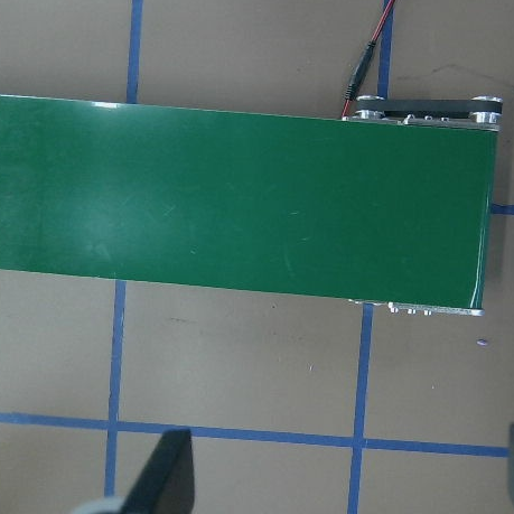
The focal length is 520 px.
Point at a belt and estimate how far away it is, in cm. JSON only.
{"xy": [216, 195], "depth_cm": 43.4}
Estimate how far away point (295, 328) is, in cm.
51.3
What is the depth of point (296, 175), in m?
0.432
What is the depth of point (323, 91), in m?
0.499
